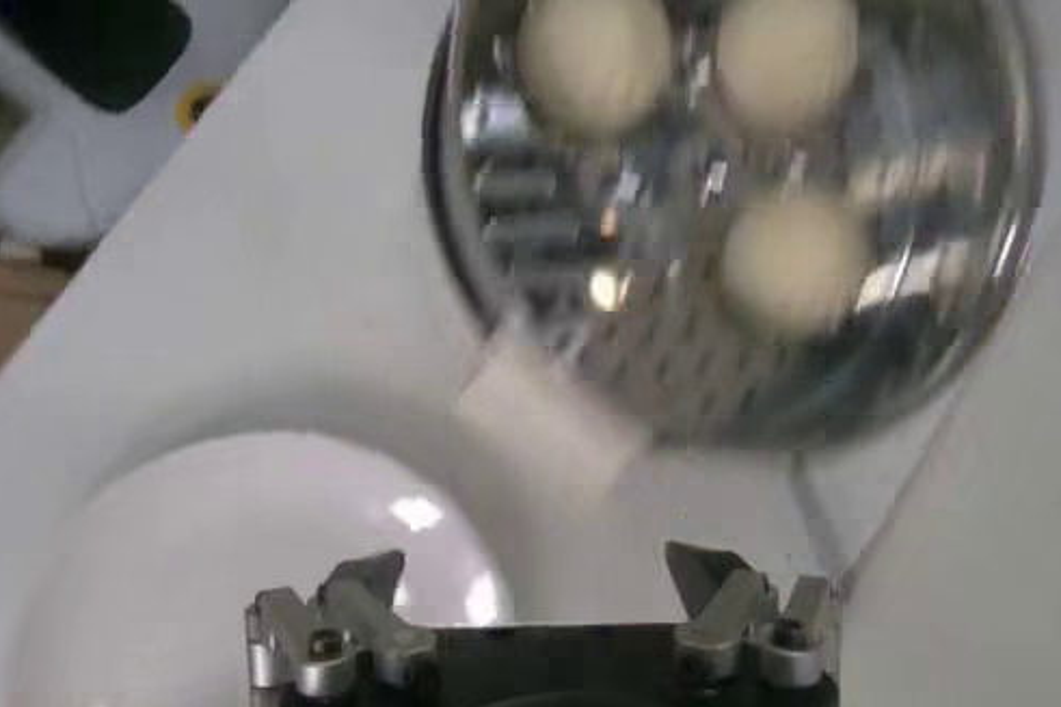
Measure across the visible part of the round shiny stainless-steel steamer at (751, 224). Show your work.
Physical size ≈ 27.8 cm
Endpoints: (446, 224), (1029, 224)
Apparent size = 1029 - 446 = 583 px
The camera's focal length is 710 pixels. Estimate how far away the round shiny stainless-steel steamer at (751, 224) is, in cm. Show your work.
Distance = focal length · physical size / apparent size = 710 · 27.8 / 583 = 33.9 cm
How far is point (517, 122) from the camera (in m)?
0.357
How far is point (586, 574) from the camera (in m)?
0.529
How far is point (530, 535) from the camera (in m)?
0.519
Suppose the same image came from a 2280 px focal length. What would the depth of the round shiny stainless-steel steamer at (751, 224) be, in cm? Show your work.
Distance = focal length · physical size / apparent size = 2280 · 27.8 / 583 = 108.7 cm
